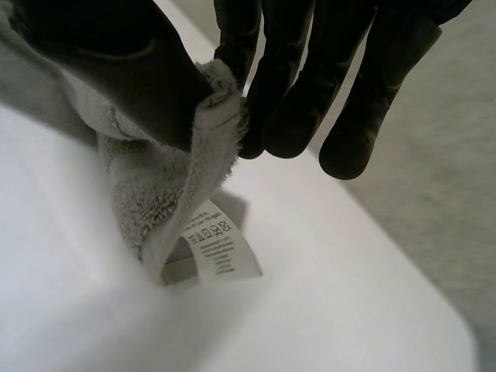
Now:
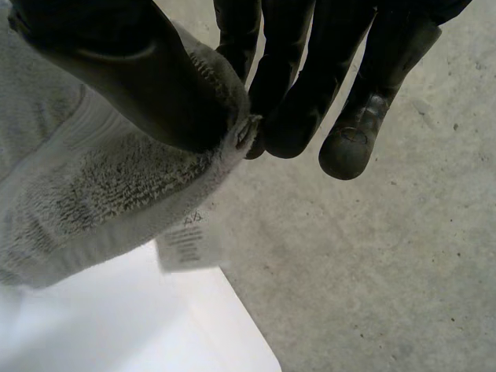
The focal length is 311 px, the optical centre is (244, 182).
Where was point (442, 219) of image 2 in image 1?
out of view
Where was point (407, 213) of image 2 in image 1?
out of view
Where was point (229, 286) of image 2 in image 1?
[379, 228]
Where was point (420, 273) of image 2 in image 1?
out of view
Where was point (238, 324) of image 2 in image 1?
[401, 269]
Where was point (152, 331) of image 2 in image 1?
[310, 272]
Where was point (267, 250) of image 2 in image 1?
[426, 176]
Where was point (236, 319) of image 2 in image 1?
[397, 264]
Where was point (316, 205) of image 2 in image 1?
[495, 103]
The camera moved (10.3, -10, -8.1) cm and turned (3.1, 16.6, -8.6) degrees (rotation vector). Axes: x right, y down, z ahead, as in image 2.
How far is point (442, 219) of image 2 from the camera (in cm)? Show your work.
Same point in image 1: out of view, so can't triangulate
Estimated depth ≈ 60.6 cm
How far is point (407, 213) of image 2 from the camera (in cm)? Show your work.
Same point in image 1: out of view, so can't triangulate
Estimated depth ≈ 62.6 cm
